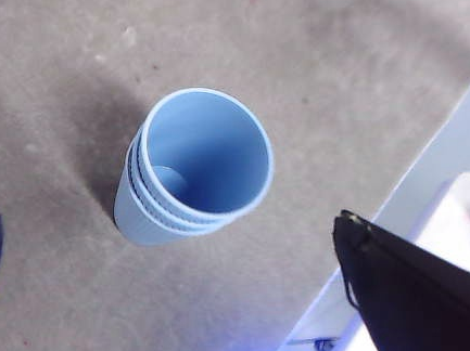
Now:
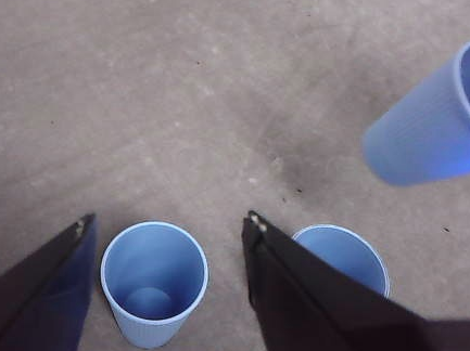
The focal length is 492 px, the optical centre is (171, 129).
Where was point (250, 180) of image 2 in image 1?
[96, 58]
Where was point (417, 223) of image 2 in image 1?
[277, 97]
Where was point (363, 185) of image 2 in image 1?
[224, 57]
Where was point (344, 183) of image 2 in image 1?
[204, 56]
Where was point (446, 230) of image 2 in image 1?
[305, 102]
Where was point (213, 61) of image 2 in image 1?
out of view
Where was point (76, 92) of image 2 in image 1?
out of view
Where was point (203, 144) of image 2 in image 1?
[33, 12]
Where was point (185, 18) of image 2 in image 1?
out of view
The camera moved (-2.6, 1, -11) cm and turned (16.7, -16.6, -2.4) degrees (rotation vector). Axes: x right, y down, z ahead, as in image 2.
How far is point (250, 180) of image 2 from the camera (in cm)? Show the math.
In image 1: (96, 58)
Lens distortion: small
Without the rotation = (96, 58) rotated by (-16.7, 16.6, 2.4) degrees = (241, 203)
Disparity in y = 203 - 180 = 23 px
Pixels from centre = 203 - 129 = 74 px
Depth = (focal length · move down - pixels from centre · move ahead) / disparity = (492 · 1 - 74 · (-11)) / 23 = (492 - (-814)) / 23 = 1306 / 23 = 56.8 cm
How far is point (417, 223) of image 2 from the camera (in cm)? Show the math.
In image 1: (277, 97)
Lens distortion: small
Without the rotation = (277, 97) rotated by (-16.7, 16.6, 2.4) degrees = (446, 257)
Disparity in y = 257 - 223 = 34 px
Pixels from centre = 257 - 129 = 128 px
Depth = (focal length · move down - pixels from centre · move ahead) / disparity = (492 · 1 - 128 · (-11)) / 34 = (492 - (-1408)) / 34 = 1900 / 34 = 55.9 cm
